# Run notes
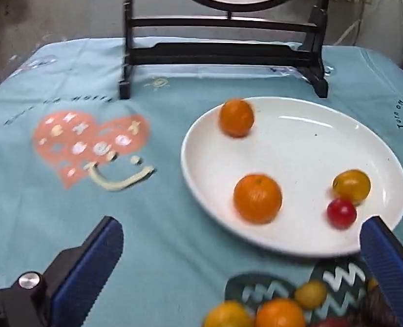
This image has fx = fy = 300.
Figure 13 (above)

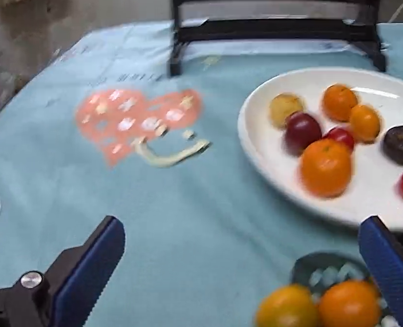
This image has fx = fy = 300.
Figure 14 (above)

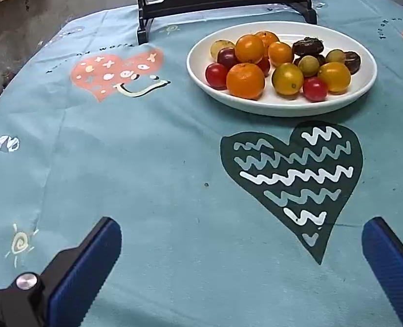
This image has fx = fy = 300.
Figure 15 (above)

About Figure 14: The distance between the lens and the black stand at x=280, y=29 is 45 cm.
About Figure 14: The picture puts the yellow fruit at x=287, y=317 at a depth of 14 cm.
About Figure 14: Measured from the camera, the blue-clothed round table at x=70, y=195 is 26 cm away.
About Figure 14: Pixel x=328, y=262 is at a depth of 19 cm.
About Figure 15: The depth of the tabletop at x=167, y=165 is 30 cm.
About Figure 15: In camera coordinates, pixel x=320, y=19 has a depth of 53 cm.
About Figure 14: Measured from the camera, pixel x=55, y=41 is 108 cm away.
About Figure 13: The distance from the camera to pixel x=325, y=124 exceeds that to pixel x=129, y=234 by 12 cm.
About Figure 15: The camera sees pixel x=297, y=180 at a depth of 26 cm.
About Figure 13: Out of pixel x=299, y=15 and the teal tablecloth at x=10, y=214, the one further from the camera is pixel x=299, y=15.
